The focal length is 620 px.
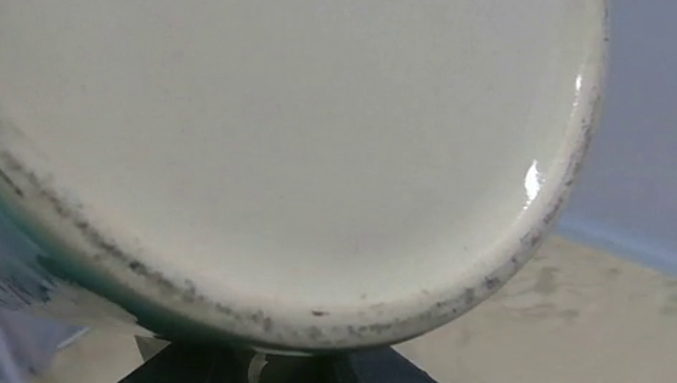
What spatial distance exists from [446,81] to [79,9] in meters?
0.046

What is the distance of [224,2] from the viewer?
0.072m

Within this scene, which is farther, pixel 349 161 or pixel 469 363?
pixel 469 363

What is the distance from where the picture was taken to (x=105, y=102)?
0.065m

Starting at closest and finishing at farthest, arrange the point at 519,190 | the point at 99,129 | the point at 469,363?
the point at 99,129 → the point at 519,190 → the point at 469,363

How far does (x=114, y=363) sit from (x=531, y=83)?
2.362 ft

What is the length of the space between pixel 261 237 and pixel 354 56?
2.5cm

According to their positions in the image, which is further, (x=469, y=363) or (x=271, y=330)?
(x=469, y=363)

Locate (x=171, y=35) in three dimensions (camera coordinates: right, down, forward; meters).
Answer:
(-0.019, -0.018, 0.069)

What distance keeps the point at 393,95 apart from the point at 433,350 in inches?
23.39

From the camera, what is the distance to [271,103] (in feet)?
0.242

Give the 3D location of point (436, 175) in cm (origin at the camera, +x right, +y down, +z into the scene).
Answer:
(1.3, -0.2, 8.2)

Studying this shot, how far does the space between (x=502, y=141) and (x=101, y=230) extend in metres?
0.054

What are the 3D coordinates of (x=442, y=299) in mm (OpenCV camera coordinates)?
(13, 14, 81)

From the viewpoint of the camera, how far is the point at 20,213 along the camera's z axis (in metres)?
0.061

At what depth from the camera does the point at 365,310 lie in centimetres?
7.6

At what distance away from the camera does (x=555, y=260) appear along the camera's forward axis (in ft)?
2.369

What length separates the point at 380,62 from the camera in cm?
8.0

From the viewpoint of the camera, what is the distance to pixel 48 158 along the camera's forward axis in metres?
0.062

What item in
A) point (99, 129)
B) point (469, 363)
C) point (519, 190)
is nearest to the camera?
point (99, 129)

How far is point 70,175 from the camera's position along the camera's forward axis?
6.2cm

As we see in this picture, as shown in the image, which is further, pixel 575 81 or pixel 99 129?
pixel 575 81

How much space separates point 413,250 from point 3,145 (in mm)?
49
